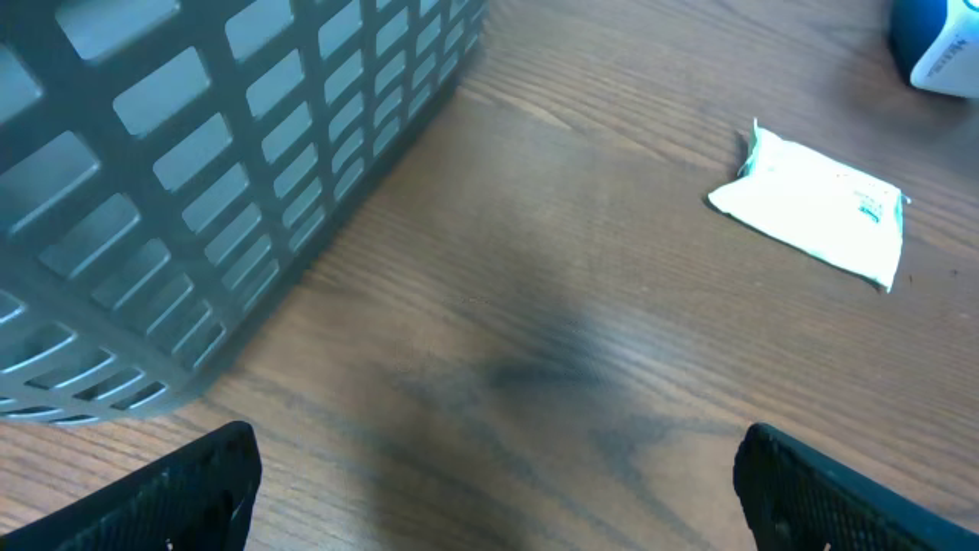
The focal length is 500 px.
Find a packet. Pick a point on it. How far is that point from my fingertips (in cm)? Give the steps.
Where the fingertips would meet: at (488, 452), depth ~ 9.5 cm
Packet: at (816, 207), depth ~ 32.6 cm
Ahead = object depth - fingertip depth = 32.6 - 9.5 = 23.1 cm
Right of the fingertips ~ 21.4 cm
Down from the fingertips ~ -8.0 cm
Straight-line distance = sqrt(ahead**2 + right**2 + down**2) = sqrt(23.1**2 + 21.4**2 + (-8.0)**2) = 32.5 cm
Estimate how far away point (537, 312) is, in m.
0.291
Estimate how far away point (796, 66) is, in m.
0.444
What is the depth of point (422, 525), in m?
0.230
